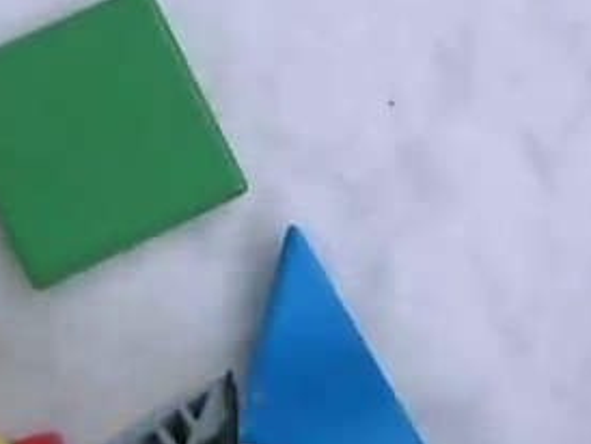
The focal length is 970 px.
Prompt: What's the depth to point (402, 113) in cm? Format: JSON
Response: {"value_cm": 15.9}

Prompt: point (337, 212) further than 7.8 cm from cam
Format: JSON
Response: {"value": true}

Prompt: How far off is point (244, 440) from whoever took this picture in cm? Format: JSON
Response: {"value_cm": 14.6}

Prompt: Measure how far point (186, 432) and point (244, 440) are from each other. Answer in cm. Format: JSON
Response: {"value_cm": 3.6}

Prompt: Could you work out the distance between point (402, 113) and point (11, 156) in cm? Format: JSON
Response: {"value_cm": 6.2}

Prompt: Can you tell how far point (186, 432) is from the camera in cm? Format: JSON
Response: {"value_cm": 11.2}

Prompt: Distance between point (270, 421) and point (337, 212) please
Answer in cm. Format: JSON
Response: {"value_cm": 3.5}

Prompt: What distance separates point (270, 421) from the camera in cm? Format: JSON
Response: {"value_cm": 14.6}

